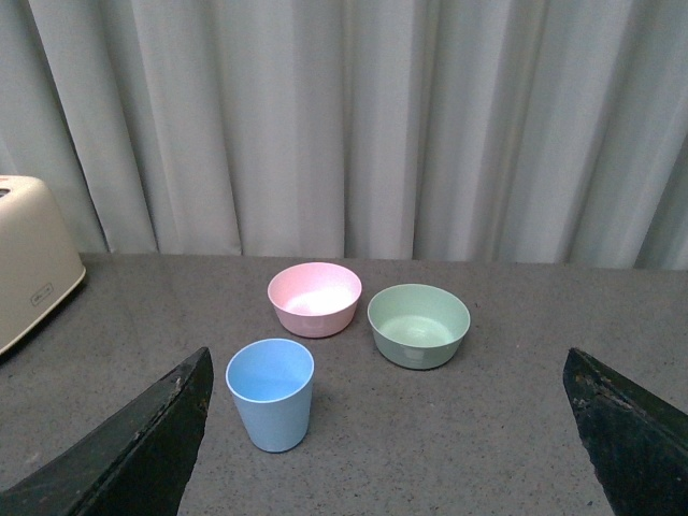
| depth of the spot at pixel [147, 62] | 20.8 in |
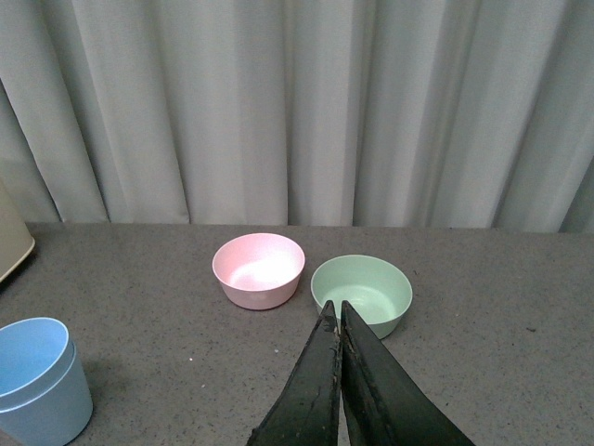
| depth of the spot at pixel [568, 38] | 20.0 in |
